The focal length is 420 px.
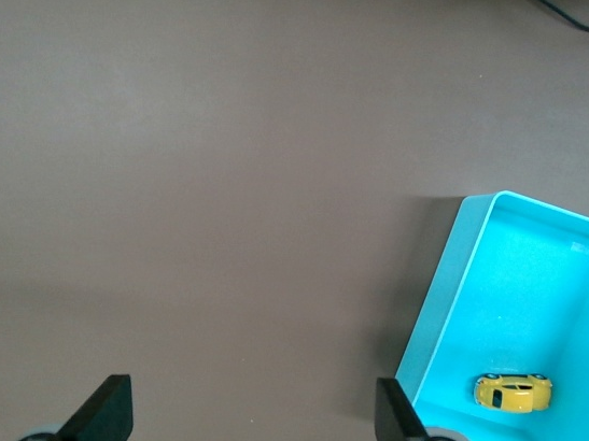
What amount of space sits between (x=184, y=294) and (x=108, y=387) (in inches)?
17.86

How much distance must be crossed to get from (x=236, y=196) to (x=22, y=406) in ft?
1.453

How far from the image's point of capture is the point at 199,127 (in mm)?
553

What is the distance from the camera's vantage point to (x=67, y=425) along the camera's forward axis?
113 millimetres

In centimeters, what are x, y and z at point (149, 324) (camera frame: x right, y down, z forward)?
(-20.6, 14.7, 57.7)

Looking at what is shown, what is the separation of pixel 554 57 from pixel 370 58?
23.9cm

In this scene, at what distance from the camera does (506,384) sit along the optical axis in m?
0.572

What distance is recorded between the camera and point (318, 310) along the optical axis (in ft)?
1.905

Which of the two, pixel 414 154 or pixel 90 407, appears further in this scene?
pixel 414 154

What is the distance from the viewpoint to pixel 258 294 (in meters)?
0.577

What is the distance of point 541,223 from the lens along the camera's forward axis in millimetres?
569

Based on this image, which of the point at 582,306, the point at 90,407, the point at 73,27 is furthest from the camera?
the point at 582,306

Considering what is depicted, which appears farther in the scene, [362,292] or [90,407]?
[362,292]

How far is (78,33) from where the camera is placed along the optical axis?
0.538 meters

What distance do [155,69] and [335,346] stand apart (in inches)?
17.65

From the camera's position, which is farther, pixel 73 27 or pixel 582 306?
pixel 582 306

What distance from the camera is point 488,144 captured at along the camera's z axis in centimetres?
56.3

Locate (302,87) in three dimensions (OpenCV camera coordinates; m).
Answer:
(0.009, -0.173, 0.551)

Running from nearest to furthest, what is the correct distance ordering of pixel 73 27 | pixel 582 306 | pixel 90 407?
pixel 90 407, pixel 73 27, pixel 582 306

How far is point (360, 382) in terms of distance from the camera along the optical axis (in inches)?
23.33

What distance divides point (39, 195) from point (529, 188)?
665 millimetres

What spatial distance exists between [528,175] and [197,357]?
1.710 feet

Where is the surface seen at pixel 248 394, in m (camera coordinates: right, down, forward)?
(-0.067, 0.252, 0.591)
